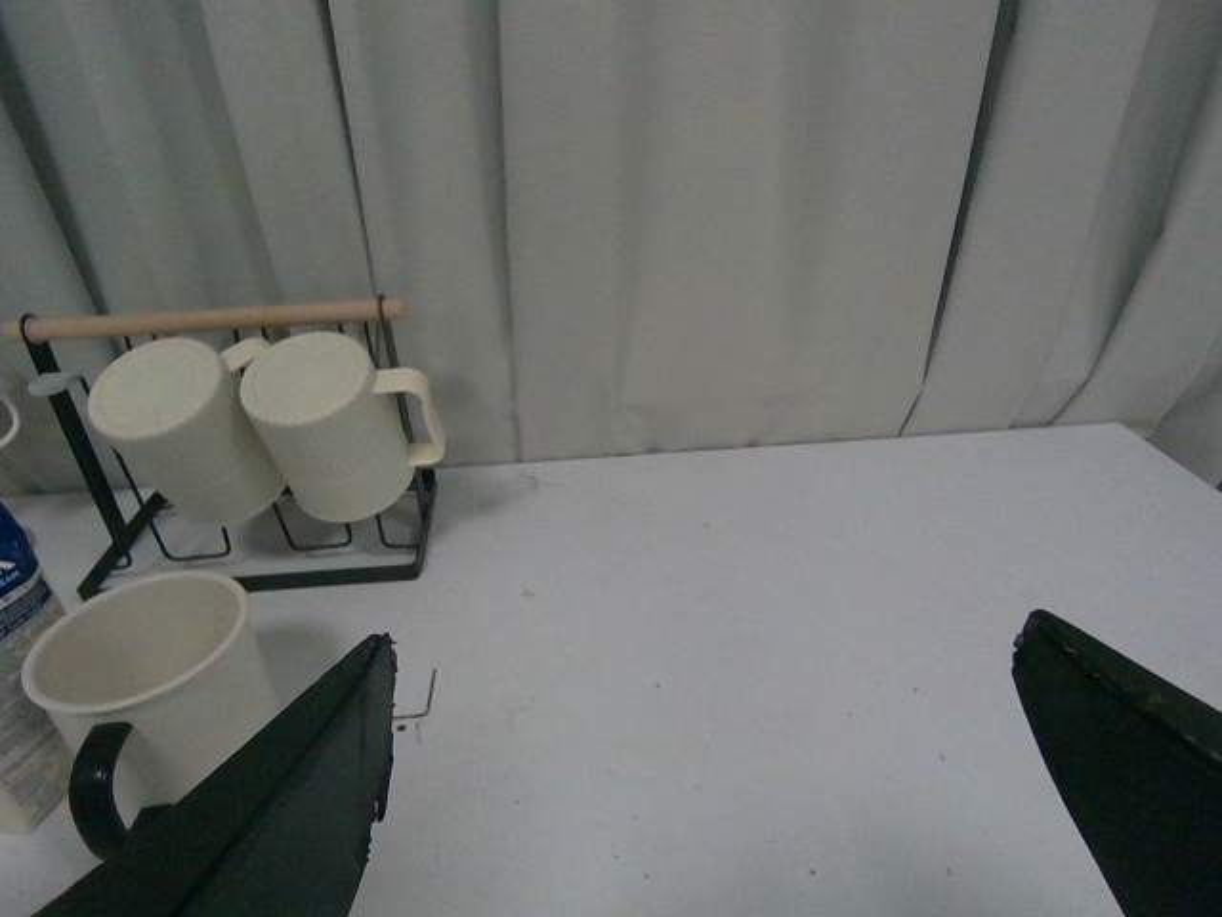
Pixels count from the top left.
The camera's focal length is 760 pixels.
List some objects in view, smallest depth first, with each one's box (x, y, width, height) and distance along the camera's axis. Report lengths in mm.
clear plastic bottle: [0, 504, 71, 329]; 361 mm
white mug: [21, 571, 258, 239]; 413 mm
white mug: [88, 338, 196, 185]; 419 mm
white mug: [241, 332, 204, 190]; 425 mm
black wire mug rack: [4, 296, 433, 302]; 493 mm

